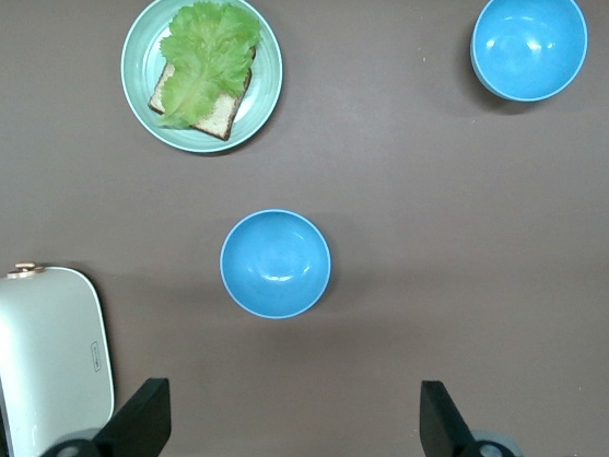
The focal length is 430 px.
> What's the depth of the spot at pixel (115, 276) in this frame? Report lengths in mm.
585 mm.
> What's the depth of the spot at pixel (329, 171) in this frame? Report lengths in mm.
558 mm.
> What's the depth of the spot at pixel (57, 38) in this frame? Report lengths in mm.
559 mm.
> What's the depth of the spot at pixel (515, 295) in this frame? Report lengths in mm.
560 mm.
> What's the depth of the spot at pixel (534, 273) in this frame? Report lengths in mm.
556 mm.
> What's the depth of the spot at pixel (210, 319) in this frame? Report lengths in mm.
584 mm.
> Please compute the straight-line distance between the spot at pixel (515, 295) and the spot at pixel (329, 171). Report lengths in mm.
303 mm.
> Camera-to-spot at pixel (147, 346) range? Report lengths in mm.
592 mm.
